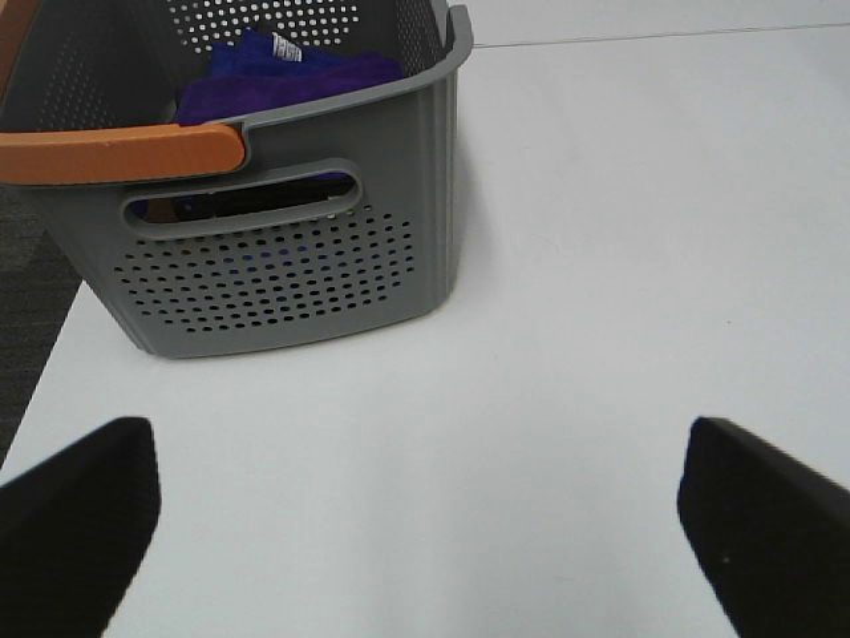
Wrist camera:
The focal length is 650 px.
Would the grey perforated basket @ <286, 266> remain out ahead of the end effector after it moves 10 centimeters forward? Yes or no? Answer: yes
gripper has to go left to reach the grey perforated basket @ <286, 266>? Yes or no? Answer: yes
